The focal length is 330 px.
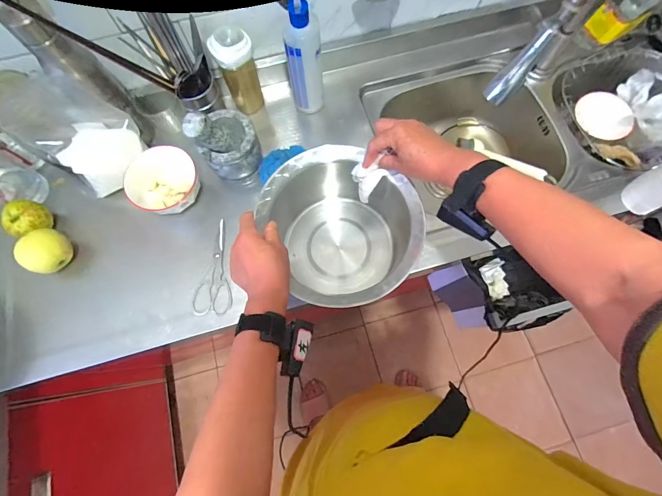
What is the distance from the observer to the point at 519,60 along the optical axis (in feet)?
1.742

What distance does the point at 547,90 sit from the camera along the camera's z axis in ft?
2.311

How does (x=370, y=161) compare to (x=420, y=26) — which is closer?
(x=370, y=161)

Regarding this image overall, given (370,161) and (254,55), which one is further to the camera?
(254,55)

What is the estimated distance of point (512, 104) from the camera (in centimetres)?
76.1

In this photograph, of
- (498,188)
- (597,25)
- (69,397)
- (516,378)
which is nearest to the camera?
(498,188)

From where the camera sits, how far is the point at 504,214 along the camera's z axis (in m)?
0.337

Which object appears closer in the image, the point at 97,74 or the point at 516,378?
the point at 97,74

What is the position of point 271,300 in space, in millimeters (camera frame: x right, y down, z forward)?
(-71, 63, 396)

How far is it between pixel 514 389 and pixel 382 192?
99.1 cm

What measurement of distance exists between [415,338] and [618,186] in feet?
2.691

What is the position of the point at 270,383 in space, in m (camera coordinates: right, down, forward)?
(-0.064, 0.143, 0.346)

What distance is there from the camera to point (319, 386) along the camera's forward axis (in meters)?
1.200

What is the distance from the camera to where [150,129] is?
2.195 ft

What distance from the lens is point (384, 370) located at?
1235 mm

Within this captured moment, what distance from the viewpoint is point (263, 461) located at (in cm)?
30.0

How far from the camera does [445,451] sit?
11.68 inches

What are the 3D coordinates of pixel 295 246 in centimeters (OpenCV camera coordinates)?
(-6.6, -0.3, 60.8)

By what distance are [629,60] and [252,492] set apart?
3.465 feet

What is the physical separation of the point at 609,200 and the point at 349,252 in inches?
20.01

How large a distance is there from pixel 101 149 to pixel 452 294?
2.663 feet

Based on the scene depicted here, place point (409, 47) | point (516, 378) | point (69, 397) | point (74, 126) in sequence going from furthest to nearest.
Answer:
point (516, 378), point (409, 47), point (69, 397), point (74, 126)

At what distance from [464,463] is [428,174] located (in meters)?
0.314
